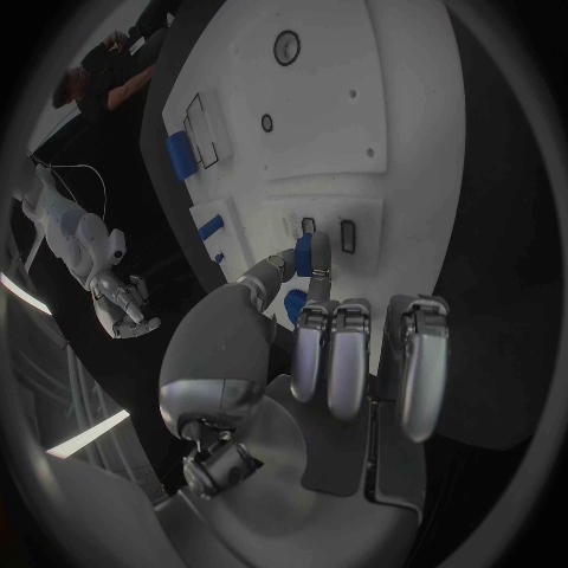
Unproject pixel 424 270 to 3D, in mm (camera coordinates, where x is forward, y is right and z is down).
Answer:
(98, 106, -9)

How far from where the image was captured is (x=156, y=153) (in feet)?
0.997

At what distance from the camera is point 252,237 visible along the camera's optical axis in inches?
8.65

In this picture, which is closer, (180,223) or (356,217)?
(356,217)

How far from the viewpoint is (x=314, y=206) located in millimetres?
126

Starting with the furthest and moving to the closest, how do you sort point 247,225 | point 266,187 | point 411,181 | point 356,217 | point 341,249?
point 247,225 → point 266,187 → point 341,249 → point 356,217 → point 411,181

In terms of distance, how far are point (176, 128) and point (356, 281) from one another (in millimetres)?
330

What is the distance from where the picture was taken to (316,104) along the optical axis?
0.079 meters

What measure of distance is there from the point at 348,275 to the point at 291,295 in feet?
0.282

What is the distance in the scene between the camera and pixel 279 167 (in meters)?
0.124

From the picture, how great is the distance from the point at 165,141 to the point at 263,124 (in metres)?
0.334

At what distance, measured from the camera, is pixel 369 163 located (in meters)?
0.083

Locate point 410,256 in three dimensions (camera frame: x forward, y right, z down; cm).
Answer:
(10.1, 9.4, -1.8)

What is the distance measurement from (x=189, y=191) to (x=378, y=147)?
0.325 m

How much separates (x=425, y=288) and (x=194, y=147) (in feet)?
0.967

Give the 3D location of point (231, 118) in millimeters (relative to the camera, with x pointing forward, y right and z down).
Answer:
(130, -58, -140)

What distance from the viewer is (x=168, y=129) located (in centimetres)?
19.9

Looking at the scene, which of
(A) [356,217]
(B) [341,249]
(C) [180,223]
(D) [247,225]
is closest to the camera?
(A) [356,217]

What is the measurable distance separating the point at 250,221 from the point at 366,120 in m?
0.167

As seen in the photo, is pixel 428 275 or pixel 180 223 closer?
pixel 428 275

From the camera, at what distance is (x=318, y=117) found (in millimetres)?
84

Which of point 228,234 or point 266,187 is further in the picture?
point 228,234

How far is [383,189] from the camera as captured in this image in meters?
0.091
